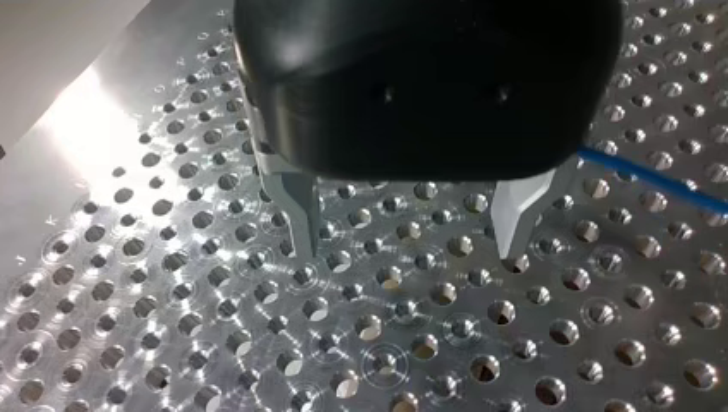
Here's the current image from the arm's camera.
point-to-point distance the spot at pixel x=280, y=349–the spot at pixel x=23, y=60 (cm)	23.1
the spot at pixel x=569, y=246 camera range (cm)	18.6
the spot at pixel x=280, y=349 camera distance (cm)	17.8
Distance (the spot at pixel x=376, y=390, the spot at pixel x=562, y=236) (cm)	8.6
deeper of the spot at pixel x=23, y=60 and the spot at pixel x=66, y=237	spot at pixel x=23, y=60
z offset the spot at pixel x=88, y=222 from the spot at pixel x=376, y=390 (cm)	5.0
